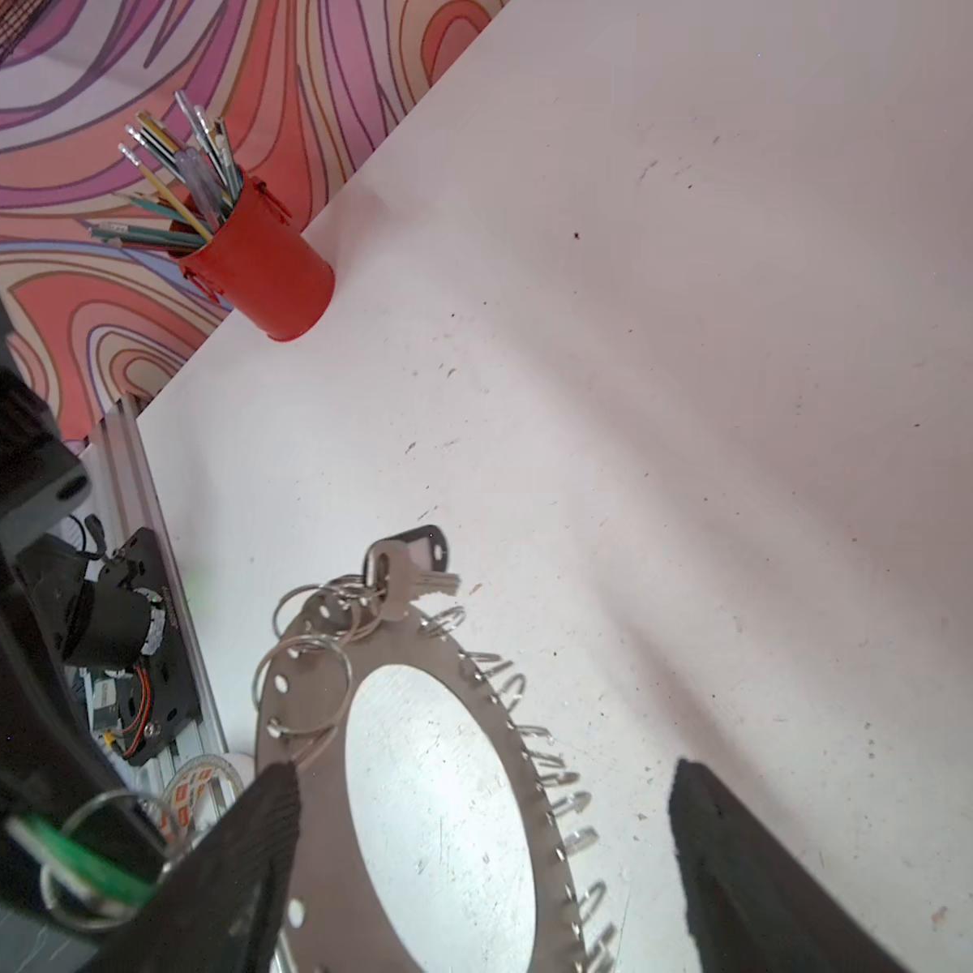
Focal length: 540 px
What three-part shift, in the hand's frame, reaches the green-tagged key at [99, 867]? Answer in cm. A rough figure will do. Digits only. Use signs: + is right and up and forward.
[-6, 0, -1]
